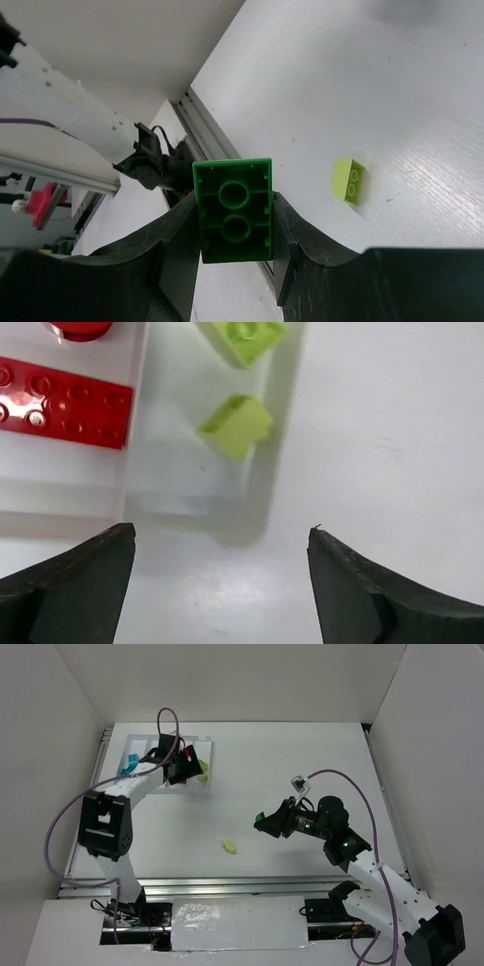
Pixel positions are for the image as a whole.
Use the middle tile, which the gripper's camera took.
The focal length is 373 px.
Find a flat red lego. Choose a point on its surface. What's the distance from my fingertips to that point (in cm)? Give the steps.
Where the fingertips would meet: at (218, 535), depth ≈ 14.9 cm
Flat red lego: at (55, 401), depth ≈ 17.3 cm
Ahead = object depth - fingertip depth = 17.3 - 14.9 = 2.4 cm
Right of the fingertips ≈ -7.7 cm
Down from the fingertips ≈ -6.0 cm
Distance = √(ahead² + right² + down²) = √(2.4² + (-7.7)² + (-6.0)²) = 10.1 cm
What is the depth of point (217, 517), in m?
0.243
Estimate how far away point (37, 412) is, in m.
0.171
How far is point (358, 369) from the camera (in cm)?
25.9
